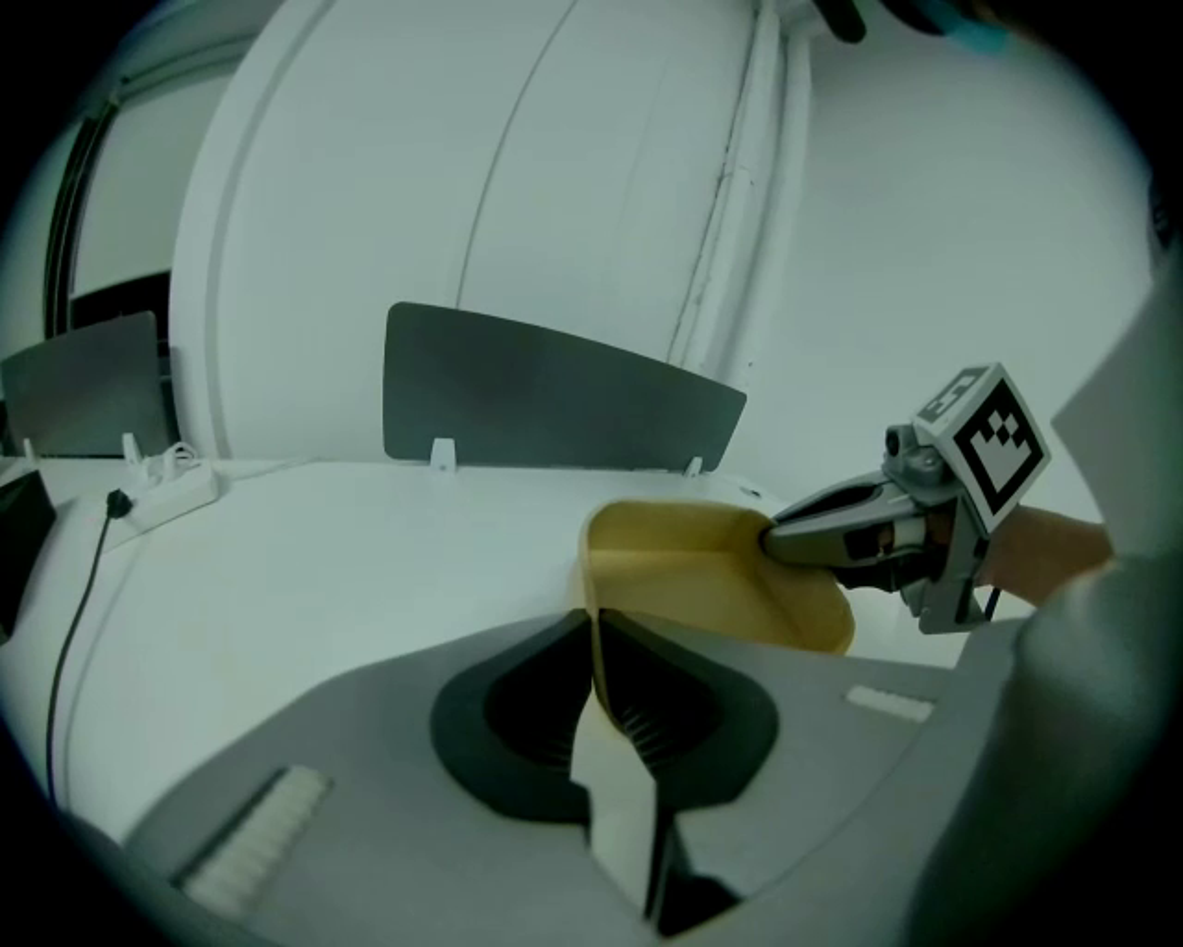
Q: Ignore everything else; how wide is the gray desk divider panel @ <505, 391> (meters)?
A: I'd say 0.235 metres.
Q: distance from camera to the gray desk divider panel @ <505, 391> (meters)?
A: The gray desk divider panel @ <505, 391> sits about 0.425 metres away.
